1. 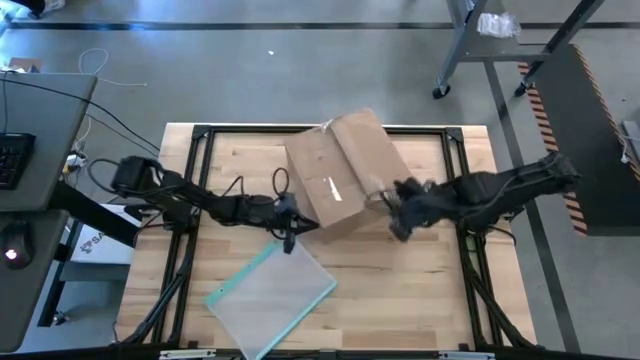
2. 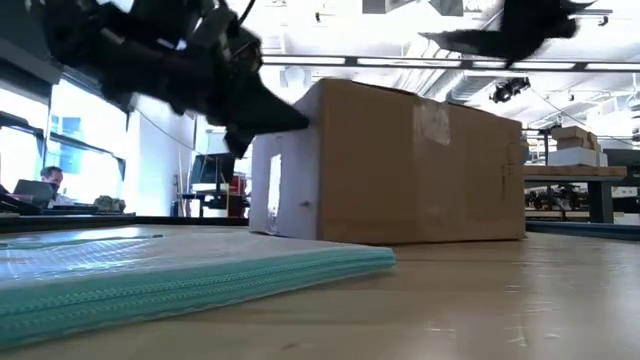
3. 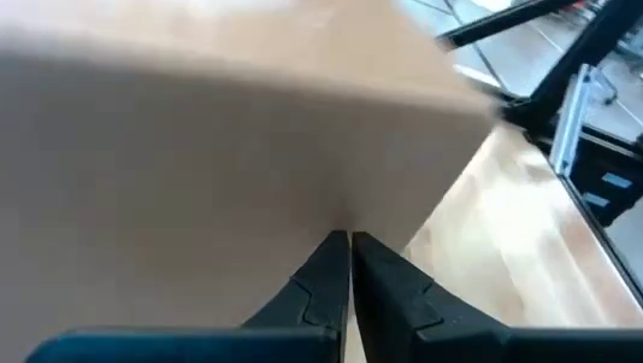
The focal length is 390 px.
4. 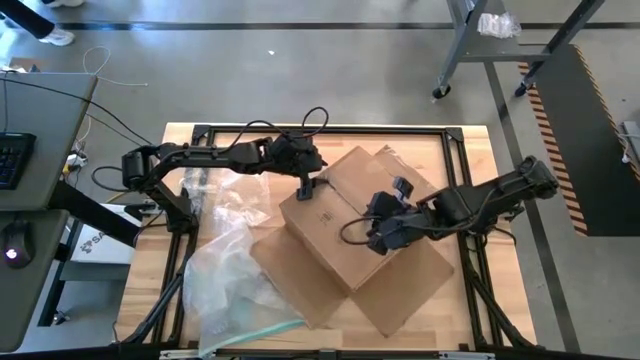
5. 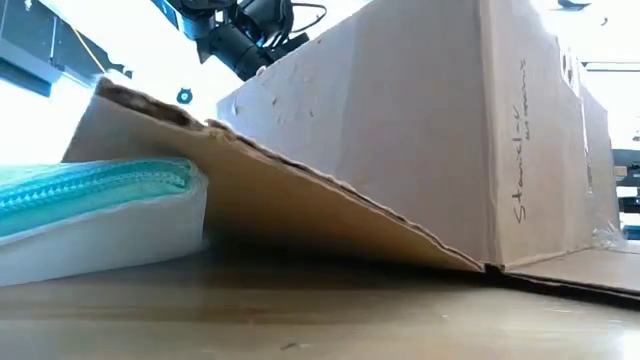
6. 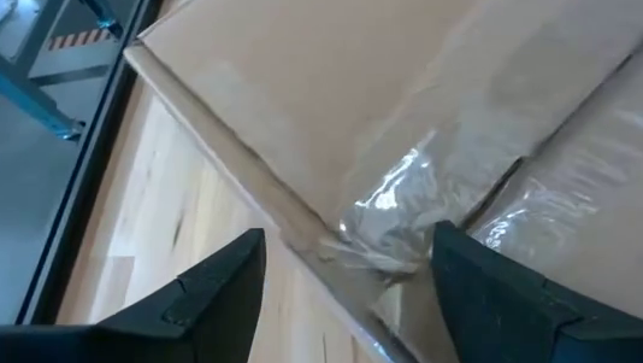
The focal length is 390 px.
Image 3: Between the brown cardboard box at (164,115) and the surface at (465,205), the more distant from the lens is the surface at (465,205).
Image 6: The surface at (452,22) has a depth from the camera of 16cm.
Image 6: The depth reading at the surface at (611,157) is 12cm.
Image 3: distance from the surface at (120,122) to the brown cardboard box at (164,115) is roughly 1cm
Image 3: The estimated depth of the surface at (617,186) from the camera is 62cm.
